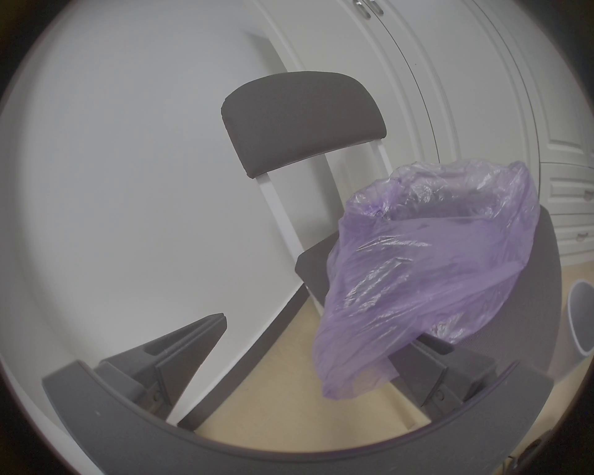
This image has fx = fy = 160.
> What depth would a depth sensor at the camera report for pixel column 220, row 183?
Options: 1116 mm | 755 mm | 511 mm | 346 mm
511 mm
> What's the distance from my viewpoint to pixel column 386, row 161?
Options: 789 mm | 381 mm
381 mm
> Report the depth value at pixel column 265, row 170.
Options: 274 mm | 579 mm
274 mm
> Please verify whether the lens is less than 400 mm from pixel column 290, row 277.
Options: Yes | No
No
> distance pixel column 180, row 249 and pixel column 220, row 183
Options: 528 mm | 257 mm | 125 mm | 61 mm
257 mm
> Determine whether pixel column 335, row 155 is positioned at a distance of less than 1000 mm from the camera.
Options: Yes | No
Yes
